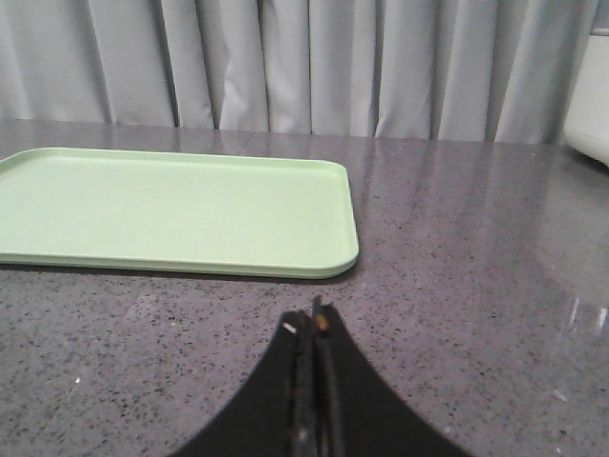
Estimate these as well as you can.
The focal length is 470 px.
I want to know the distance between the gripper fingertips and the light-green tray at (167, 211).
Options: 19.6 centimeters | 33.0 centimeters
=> 33.0 centimeters
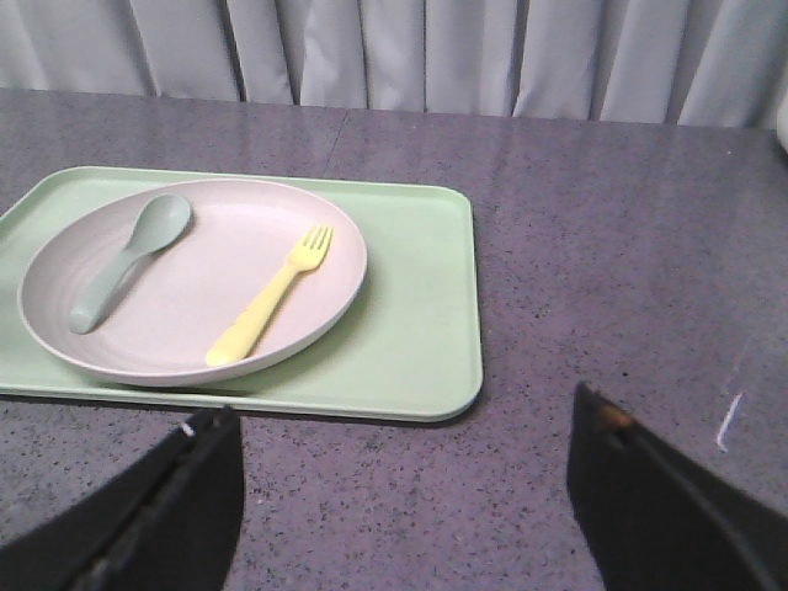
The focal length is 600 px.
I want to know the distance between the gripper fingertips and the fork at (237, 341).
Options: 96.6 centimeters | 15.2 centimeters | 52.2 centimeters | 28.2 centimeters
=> 28.2 centimeters
